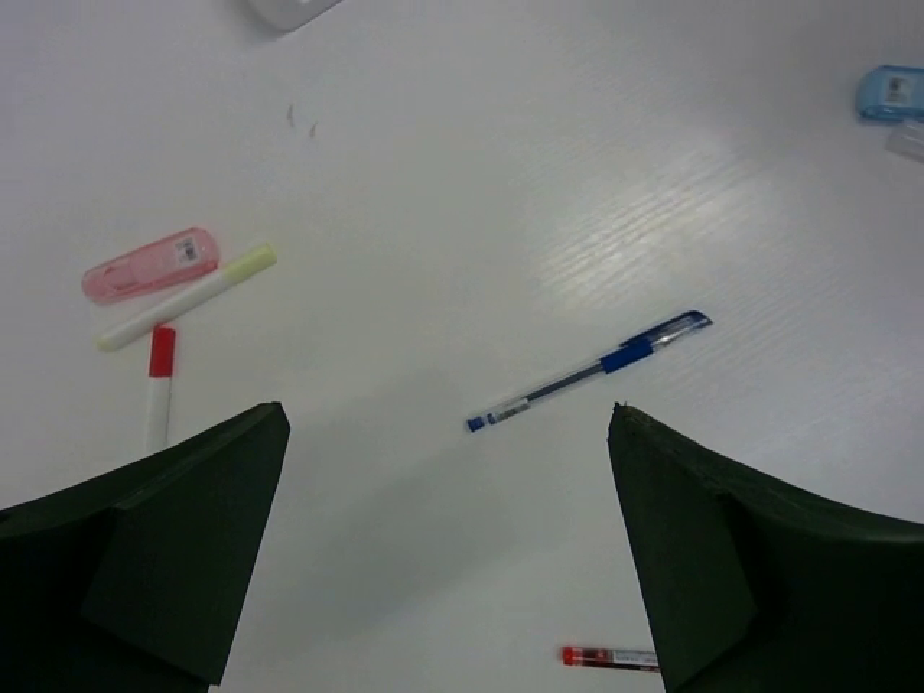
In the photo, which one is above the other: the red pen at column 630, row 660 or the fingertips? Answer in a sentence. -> The fingertips appear above the red pen at column 630, row 660 in the photo.
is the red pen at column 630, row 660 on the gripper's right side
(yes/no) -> Yes
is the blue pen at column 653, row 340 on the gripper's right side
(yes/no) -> Yes
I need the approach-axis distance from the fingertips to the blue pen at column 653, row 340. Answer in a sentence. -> Along where the gripper points, the separation between its tips and the blue pen at column 653, row 340 is 4.9 inches.
